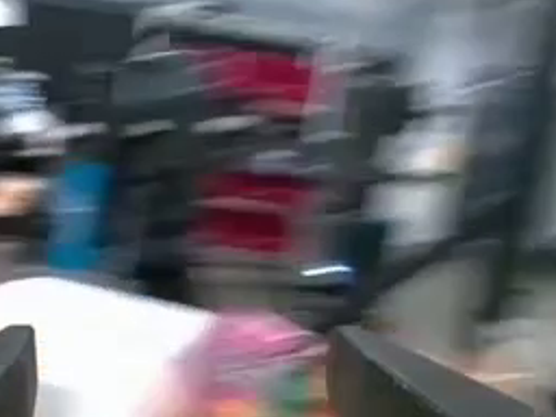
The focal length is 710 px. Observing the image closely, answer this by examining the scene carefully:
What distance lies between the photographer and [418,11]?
494.0 centimetres

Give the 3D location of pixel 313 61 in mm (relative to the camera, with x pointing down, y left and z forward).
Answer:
(-942, -206, 4743)

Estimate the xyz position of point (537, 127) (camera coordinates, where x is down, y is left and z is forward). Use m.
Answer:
(-0.081, -0.256, 0.791)

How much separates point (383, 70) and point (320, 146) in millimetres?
894

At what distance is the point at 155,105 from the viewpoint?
0.60m

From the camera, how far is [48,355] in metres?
0.55

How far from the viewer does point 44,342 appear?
1.792ft

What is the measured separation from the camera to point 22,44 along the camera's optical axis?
445.8 cm

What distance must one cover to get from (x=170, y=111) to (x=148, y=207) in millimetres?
116

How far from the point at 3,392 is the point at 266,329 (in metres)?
0.48

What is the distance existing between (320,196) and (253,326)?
379.1 cm

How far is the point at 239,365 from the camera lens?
530mm

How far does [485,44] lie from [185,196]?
15.248ft

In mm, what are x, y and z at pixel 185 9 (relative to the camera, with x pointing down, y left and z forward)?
(-1303, 614, 4654)

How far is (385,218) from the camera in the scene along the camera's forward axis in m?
4.31

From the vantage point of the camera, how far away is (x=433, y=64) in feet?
16.28

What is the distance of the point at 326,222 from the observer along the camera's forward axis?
4.26 meters

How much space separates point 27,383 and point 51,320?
629mm
